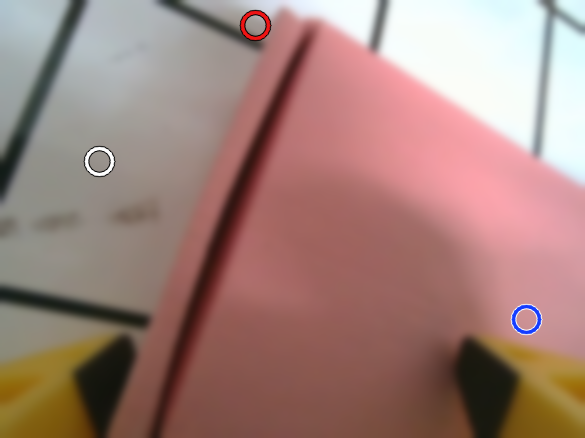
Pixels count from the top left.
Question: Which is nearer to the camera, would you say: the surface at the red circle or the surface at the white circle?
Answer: the surface at the white circle

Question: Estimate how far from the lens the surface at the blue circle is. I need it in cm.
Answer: 10.4 cm

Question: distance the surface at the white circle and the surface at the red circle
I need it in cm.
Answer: 7.2 cm

